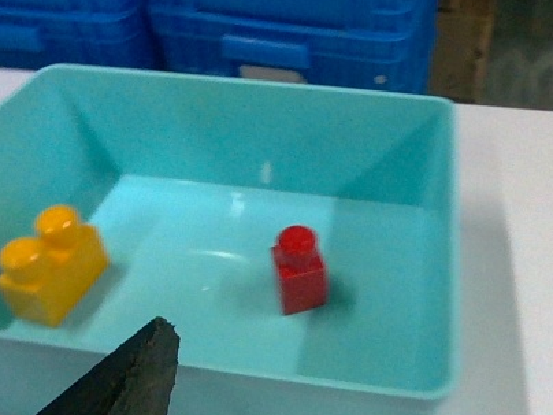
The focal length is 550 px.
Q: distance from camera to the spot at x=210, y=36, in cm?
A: roughly 66.9 cm
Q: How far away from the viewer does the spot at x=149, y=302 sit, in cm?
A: roughly 39.3 cm
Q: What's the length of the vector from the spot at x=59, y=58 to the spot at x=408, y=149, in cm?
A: roughly 48.7 cm
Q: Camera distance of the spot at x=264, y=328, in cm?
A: roughly 37.0 cm
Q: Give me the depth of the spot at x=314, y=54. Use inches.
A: roughly 24.9 in
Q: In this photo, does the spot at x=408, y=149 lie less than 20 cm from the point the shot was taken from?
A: no
